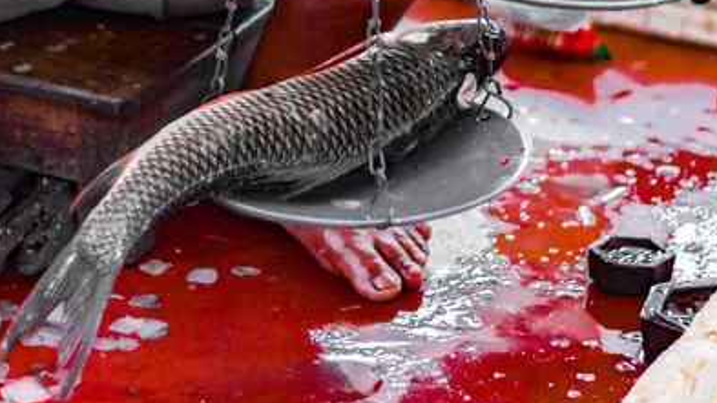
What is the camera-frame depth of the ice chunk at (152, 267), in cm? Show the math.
Opposite edges: (138, 266), (171, 266)
Actual size parallel to the image plane ≈ 6.7 cm
Size in the image = 171 - 138 = 33 px
Focal length ≈ 1450 px
Depth = focal length × actual size / size in the image = 1450 × 6.7 / 33 = 294.4 cm
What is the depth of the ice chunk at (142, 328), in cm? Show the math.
Opposite edges: (109, 325), (167, 331)
Actual size parallel to the image plane ≈ 10.9 cm
Size in the image = √((167 - 109)² + (331 - 325)²) = 58 px
Depth = focal length × actual size / size in the image = 1450 × 10.9 / 58 = 272.5 cm
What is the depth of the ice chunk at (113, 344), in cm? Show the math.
Opposite edges: (93, 345), (139, 344)
Actual size parallel to the image plane ≈ 8.5 cm
Size in the image = √((139 - 93)² + (345 - 344)²) = 46 px
Depth = focal length × actual size / size in the image = 1450 × 8.5 / 46 = 267.9 cm
